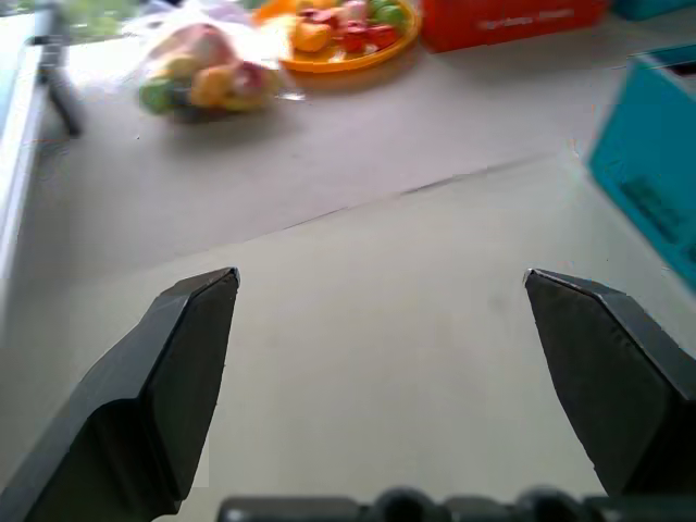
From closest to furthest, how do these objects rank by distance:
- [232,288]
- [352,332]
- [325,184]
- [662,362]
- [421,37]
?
[662,362] < [232,288] < [352,332] < [325,184] < [421,37]

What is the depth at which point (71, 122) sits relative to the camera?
37.7 centimetres

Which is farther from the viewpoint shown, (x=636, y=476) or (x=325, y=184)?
(x=325, y=184)

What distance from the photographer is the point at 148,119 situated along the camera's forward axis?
414 mm

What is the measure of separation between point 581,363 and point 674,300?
24.1 centimetres

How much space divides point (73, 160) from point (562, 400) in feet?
1.39

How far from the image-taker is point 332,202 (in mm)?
341

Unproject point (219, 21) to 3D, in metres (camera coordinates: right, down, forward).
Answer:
(-0.119, -0.225, 0.393)

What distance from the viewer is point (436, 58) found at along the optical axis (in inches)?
19.04

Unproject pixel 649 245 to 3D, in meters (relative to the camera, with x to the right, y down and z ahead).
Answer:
(0.207, -0.012, 0.289)

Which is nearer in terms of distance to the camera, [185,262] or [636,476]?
[636,476]

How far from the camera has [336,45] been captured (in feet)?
1.54

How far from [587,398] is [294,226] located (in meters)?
0.27

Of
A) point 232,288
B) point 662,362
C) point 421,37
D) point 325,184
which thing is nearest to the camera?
point 662,362

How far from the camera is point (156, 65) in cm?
37.1

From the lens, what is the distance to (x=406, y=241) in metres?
0.31

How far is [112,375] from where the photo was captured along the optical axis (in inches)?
2.43

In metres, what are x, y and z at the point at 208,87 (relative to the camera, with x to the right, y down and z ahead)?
(-0.121, -0.154, 0.372)

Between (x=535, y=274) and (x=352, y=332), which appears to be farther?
(x=352, y=332)

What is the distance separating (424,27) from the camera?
1.587 feet

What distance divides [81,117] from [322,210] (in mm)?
250

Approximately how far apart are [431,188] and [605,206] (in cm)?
13.0

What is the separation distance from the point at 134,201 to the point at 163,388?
32.4cm
